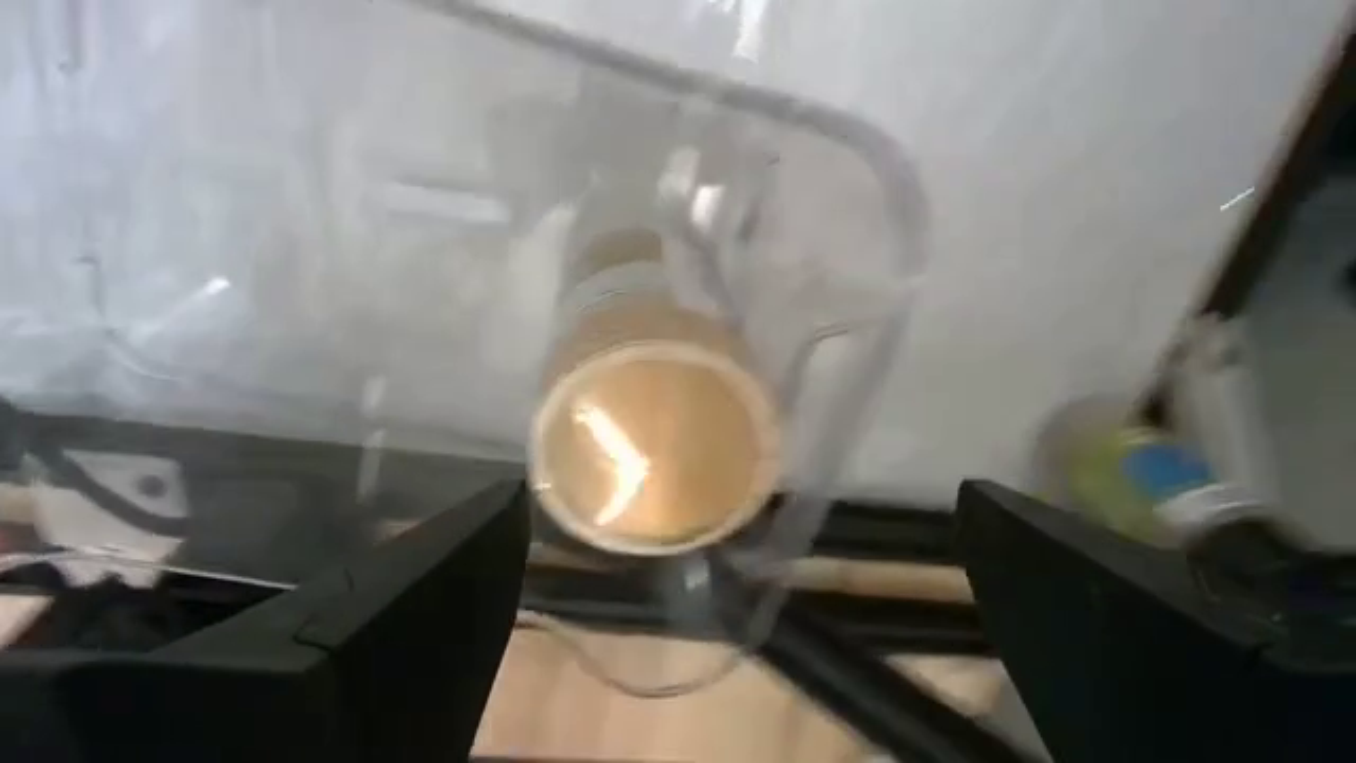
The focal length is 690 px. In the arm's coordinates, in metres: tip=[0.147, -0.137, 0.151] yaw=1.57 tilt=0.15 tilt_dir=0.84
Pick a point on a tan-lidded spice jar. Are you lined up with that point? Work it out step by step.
Tan-lidded spice jar: at (651, 433)
Where the gripper would land: (705, 376)
Error right in the image ~ -0.013 m
Error up in the image ~ -0.015 m
Image right, in the arm's axes = (cos(yaw), sin(yaw)) = (cos(1.57), sin(1.57)) = (0.001, 1.000)
Image up, in the arm's axes = (-sin(yaw), cos(yaw)) = (-1.000, 0.001)
Move = error right * image right + error up * image up = -0.013 * (0.001, 1.000) + (-0.015) * (-1.000, 0.001) = (0.015, -0.013) m
Goal = tip + move = (0.147, -0.137) + (0.015, -0.013) = (0.162, -0.150) m
Distance to move = sqrt(0.015**2 + (-0.013)**2) = 0.01985 m
Lined up (within 0.02 m)? 0.01985 < 0.02, so yes
